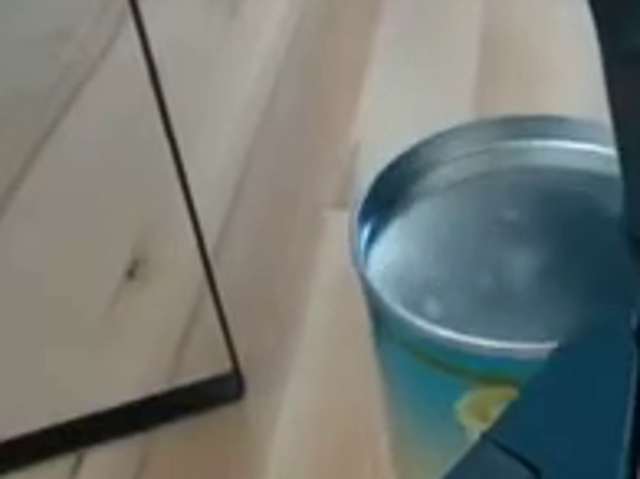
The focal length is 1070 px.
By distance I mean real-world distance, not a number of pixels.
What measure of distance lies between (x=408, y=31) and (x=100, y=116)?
126 millimetres

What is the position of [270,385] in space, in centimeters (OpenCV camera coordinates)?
(-1.2, 4.0, 30.6)

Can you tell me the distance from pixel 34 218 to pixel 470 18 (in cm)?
19.0

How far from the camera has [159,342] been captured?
1.068ft

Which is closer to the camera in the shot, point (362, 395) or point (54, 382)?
point (362, 395)

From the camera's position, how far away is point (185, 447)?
0.295m

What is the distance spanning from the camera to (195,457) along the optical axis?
0.291m

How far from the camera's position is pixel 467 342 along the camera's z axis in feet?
0.591

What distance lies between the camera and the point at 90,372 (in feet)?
1.052

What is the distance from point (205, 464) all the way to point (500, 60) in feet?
0.677

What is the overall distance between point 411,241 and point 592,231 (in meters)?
0.036

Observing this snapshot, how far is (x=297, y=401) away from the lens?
30.0cm

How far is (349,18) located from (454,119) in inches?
3.59

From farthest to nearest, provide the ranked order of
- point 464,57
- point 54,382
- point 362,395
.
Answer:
1. point 464,57
2. point 54,382
3. point 362,395

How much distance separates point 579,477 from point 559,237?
14.1 centimetres

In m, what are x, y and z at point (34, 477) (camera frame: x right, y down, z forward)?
(-0.071, 0.060, 0.296)

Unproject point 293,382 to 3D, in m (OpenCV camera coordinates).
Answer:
(-0.006, 0.039, 0.306)

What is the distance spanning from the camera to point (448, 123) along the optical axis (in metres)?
0.389

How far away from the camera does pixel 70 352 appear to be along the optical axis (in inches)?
12.95

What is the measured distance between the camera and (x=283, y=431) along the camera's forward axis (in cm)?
29.3

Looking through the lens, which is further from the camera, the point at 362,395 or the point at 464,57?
the point at 464,57

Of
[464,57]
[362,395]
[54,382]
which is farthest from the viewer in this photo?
[464,57]
